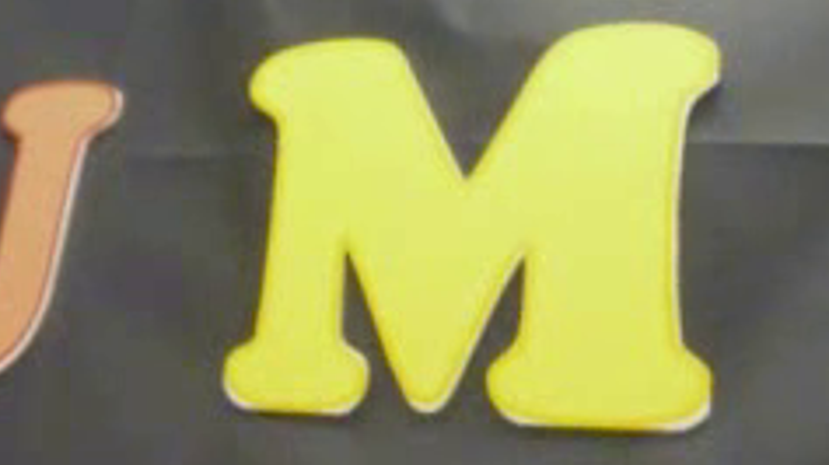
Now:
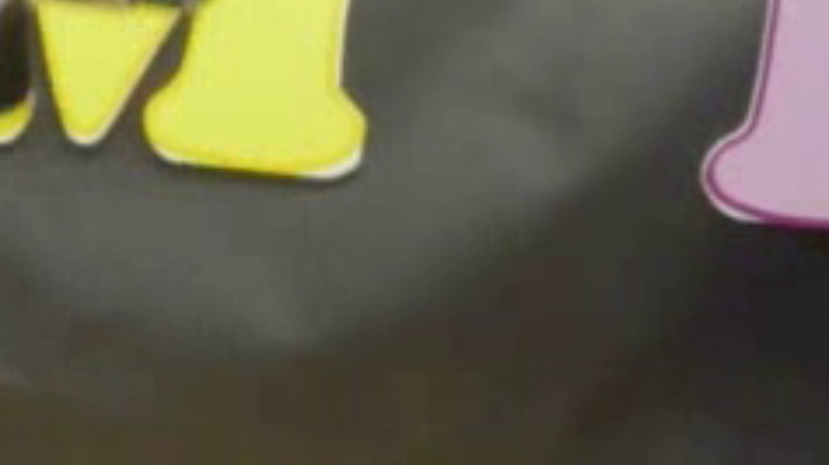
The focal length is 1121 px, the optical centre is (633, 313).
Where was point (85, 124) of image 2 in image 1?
[427, 392]
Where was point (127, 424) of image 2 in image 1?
out of view
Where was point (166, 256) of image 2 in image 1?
out of view
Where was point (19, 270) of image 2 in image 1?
out of view
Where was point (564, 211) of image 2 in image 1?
out of view
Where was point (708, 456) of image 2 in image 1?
out of view
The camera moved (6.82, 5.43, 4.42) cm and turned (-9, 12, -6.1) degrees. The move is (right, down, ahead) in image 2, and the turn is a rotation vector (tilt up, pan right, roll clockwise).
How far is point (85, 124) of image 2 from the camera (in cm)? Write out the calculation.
Match in image 1: (427, 392)
Lens distortion: too large to triangulate
Depth ≈ 67.2 cm
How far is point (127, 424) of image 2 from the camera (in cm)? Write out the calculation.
Match in image 1: out of view, so can't triangulate
Depth ≈ 67.2 cm
